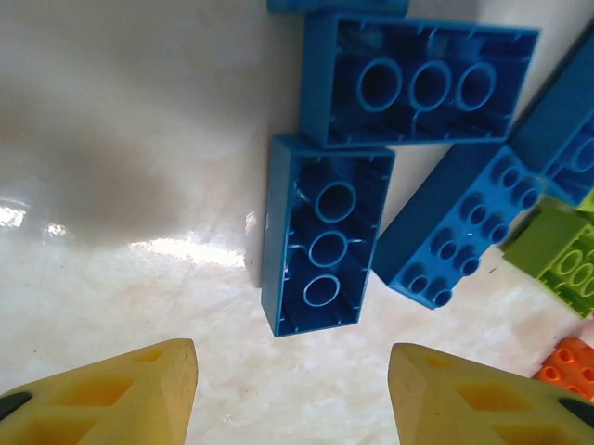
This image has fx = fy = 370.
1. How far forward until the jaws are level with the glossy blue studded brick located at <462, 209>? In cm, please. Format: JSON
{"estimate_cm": 4.9}
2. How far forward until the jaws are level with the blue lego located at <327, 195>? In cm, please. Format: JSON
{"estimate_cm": 3.6}
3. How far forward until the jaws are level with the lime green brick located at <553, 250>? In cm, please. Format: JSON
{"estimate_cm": 6.7}
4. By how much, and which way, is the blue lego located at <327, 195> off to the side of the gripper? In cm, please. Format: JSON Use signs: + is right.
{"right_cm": 1.0}
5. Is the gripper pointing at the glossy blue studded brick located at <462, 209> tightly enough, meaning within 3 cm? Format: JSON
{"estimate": false}
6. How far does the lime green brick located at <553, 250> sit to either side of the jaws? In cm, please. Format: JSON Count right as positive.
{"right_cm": 11.2}
